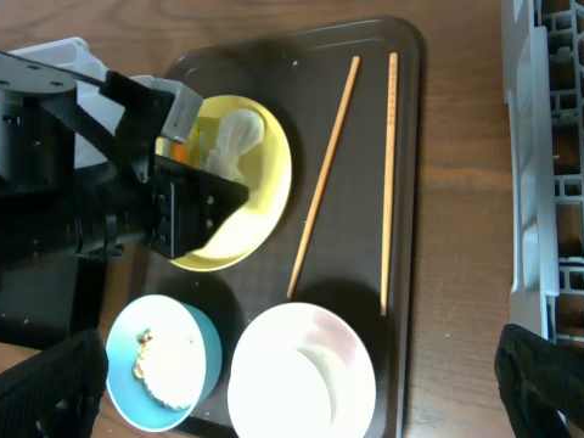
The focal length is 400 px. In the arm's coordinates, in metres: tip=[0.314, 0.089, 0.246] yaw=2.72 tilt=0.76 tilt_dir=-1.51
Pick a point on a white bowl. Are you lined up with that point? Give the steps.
White bowl: pixel (298, 326)
Going straight down, the gripper lands at: (419, 324)
Error right in the picture ~ -0.090 m
Error up in the picture ~ -0.003 m
Picture right, in the arm's axes = (cos(yaw), sin(yaw)) = (cos(2.72), sin(2.72)) = (-0.912, 0.409)
Picture up, in the arm's axes = (-sin(yaw), cos(yaw)) = (-0.409, -0.912)
Move = error right * picture right + error up * picture up = -0.090 * (-0.912, 0.409) + (-0.003) * (-0.409, -0.912) = (0.083, -0.034) m
Target = tip + move = (0.314, 0.089) + (0.083, -0.034) = (0.397, 0.055) m
Distance to move = sqrt(0.083**2 + (-0.034)**2) = 0.090 m
Lined up (within 0.02 m)? 0.090 >= 0.02, so no
